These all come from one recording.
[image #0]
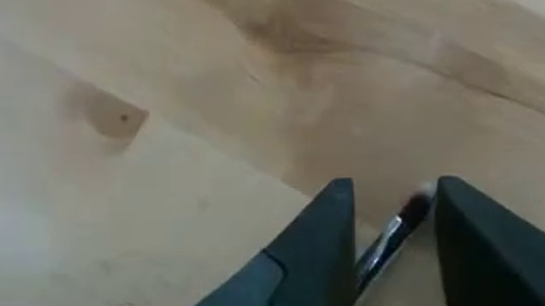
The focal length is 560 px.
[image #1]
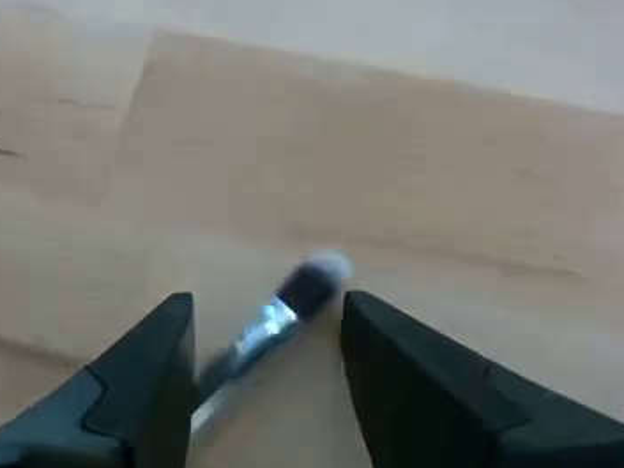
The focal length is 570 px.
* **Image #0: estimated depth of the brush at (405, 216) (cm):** 11.0
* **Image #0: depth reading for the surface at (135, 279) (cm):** 12.1
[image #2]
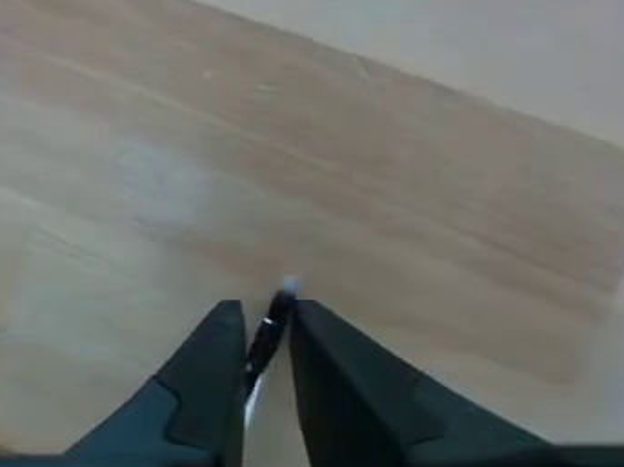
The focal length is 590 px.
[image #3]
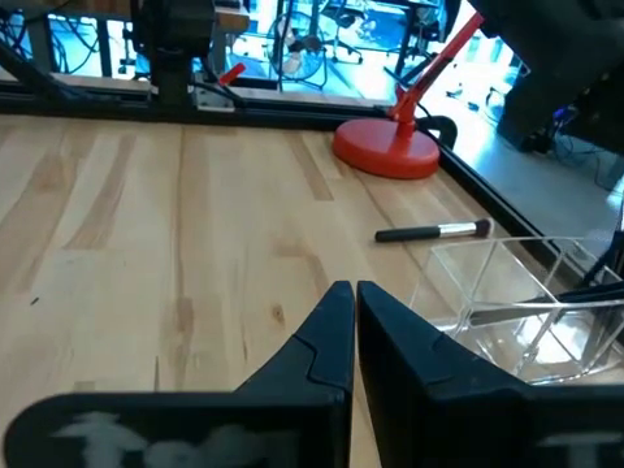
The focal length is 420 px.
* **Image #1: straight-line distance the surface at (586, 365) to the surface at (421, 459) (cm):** 4.9
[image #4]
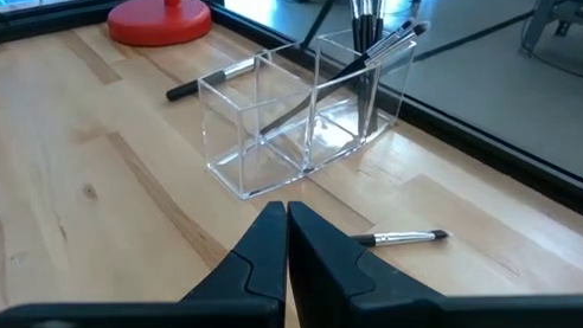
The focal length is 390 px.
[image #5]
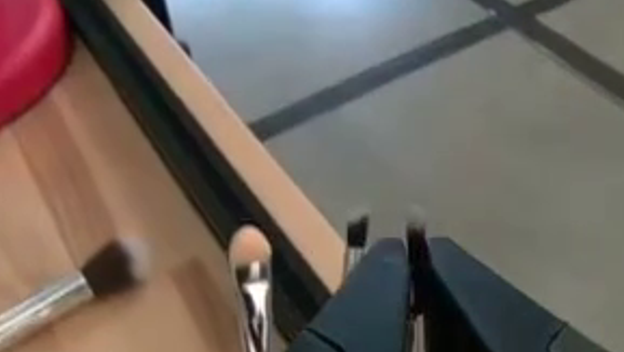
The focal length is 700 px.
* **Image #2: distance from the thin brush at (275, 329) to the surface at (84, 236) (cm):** 4.0
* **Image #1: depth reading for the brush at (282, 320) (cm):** 10.9
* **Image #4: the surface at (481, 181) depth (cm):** 31.9
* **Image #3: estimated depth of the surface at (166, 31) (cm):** 50.5
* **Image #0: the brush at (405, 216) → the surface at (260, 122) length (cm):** 3.7
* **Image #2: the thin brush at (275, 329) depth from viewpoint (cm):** 11.2
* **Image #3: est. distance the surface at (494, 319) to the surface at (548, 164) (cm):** 321.3
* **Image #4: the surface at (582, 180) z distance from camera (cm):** 30.6
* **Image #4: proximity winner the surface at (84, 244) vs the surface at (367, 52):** surface at (84, 244)
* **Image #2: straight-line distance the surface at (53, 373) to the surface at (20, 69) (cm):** 5.8
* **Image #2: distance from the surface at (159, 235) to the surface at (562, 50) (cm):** 7.8
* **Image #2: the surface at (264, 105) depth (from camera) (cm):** 10.6
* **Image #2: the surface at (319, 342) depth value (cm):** 8.8
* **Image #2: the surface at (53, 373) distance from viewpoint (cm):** 11.0
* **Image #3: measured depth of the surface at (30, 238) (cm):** 34.6
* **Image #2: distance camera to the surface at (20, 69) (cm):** 10.2
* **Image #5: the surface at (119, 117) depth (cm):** 35.0
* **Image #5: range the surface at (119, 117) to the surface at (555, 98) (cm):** 140.0
